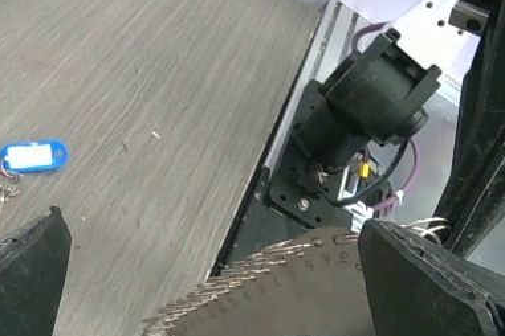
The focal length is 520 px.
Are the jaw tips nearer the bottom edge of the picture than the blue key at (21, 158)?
Yes.

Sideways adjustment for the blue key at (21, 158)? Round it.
Roughly 15 cm left for the blue key at (21, 158).

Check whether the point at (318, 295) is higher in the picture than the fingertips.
No.

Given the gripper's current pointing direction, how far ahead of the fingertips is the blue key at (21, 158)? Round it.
It's 17 cm.

